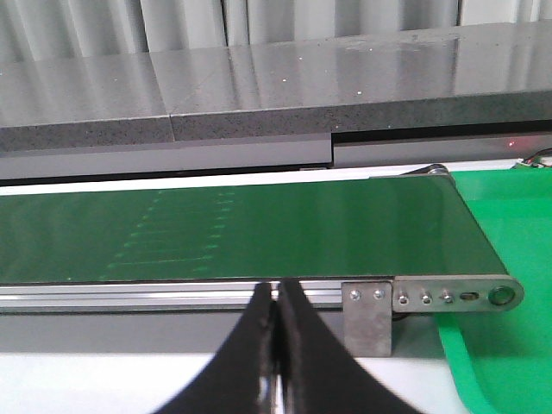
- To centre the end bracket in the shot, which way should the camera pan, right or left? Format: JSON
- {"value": "right"}
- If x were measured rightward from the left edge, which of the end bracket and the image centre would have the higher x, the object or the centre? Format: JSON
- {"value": "the object"}
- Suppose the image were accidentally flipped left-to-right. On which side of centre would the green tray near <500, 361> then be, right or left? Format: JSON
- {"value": "left"}
